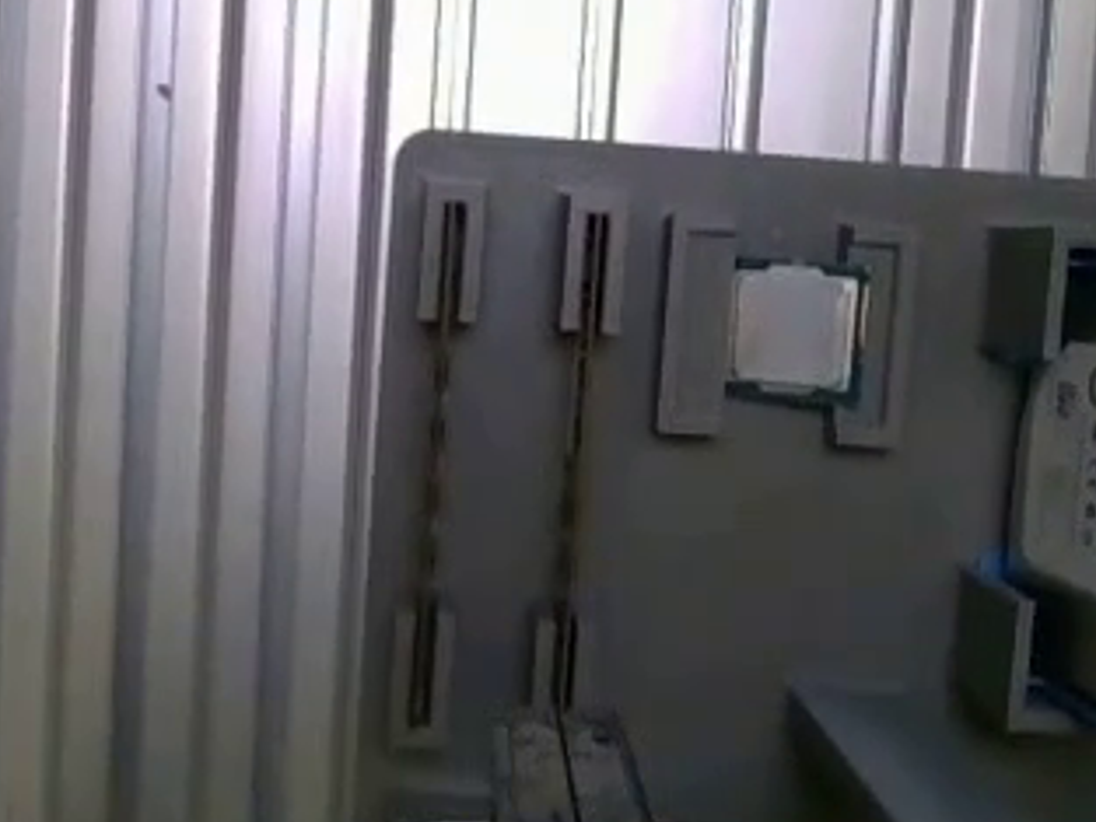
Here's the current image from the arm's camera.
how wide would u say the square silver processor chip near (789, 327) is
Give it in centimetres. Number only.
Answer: 3.3
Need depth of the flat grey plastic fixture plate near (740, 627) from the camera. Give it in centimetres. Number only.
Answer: 37.3
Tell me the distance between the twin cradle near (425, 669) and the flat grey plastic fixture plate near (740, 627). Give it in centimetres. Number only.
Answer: 8.6
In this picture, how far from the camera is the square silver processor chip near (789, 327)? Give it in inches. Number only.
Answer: 14.2
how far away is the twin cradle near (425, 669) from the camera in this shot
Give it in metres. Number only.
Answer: 0.355
